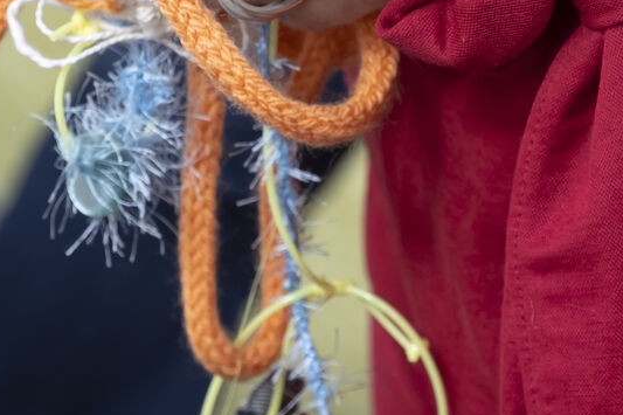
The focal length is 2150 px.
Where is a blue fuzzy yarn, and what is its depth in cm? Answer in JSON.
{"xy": [123, 149], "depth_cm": 63.4}
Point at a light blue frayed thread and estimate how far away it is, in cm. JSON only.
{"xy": [319, 378], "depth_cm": 65.0}
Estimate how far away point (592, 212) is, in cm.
57.7
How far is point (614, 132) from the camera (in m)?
0.577
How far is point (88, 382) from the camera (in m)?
1.135
